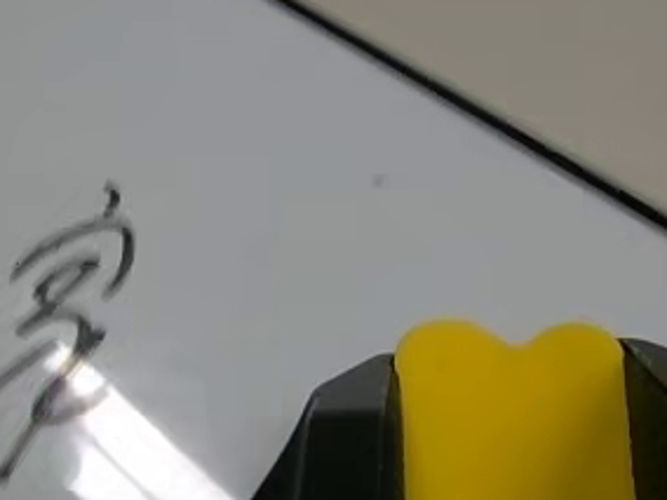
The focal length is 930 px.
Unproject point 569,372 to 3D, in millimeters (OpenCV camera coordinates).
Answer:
(25, 13, 97)

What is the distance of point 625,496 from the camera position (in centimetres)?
8.9

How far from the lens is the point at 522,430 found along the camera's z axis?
95 mm

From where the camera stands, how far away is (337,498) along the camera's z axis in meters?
0.071

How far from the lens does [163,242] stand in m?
0.173

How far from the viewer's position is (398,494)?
0.251 ft

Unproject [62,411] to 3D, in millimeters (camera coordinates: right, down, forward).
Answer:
(-43, 26, 153)

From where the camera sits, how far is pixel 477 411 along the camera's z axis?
9.6 centimetres

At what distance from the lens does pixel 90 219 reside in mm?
177

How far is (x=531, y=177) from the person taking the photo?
0.167 m

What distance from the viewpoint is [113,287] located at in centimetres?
16.7

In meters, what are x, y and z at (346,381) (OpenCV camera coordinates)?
(0.001, 0.013, 0.094)
